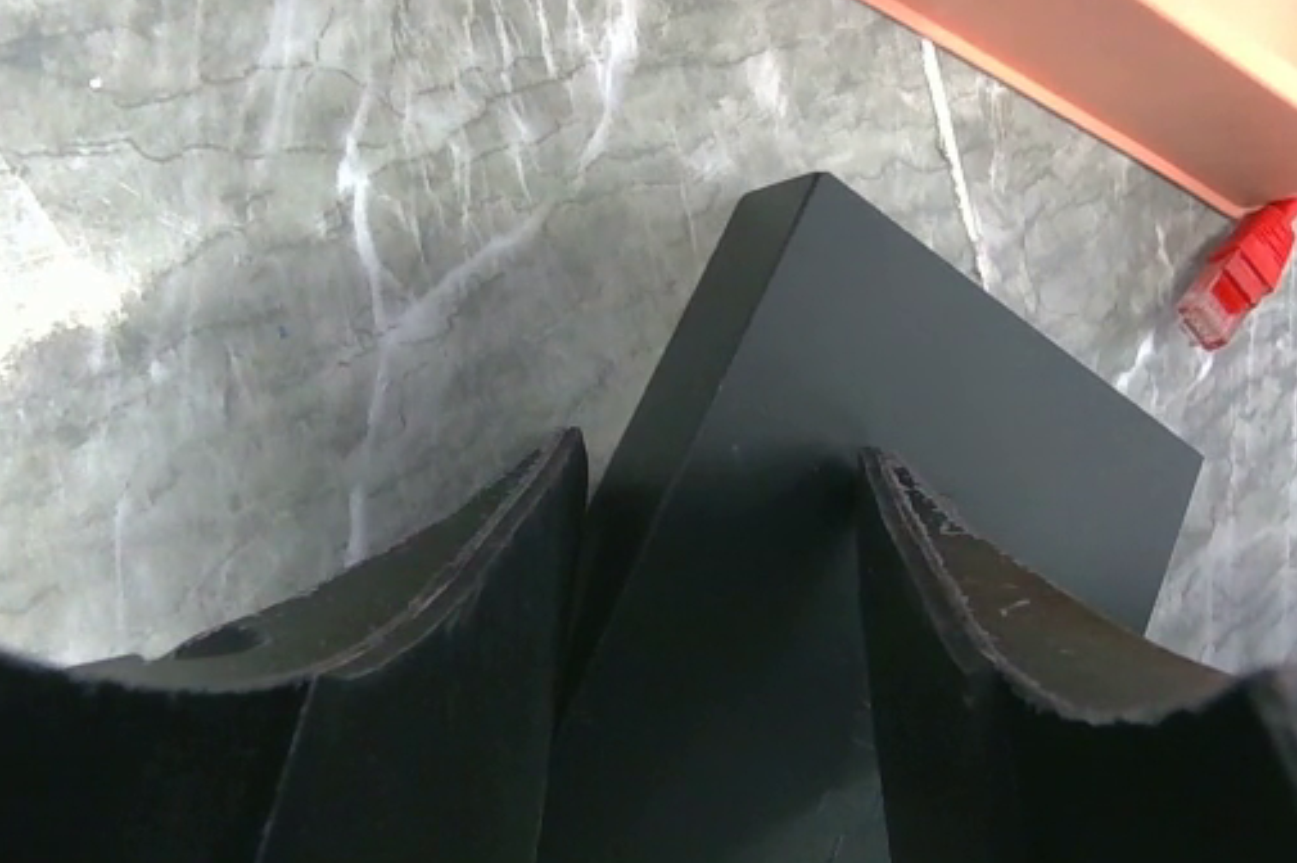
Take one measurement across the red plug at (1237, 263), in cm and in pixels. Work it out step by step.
True span ≈ 1.4 cm
Opposite edges: (1218, 246), (1270, 292)
Apparent span = √((1270 − 1218)² + (292 − 246)²) = 69 px
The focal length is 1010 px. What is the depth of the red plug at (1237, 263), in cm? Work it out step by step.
Distance from the camera = focal length × true span ÷ apparent span = 1010 × 1.4 ÷ 69 = 20.5 cm
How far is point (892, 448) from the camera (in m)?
0.15
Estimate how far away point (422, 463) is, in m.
0.14
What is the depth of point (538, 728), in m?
0.12
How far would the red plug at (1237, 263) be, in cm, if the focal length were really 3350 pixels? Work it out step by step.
Distance from the camera = focal length × true span ÷ apparent span = 3350 × 1.4 ÷ 69 = 68.0 cm
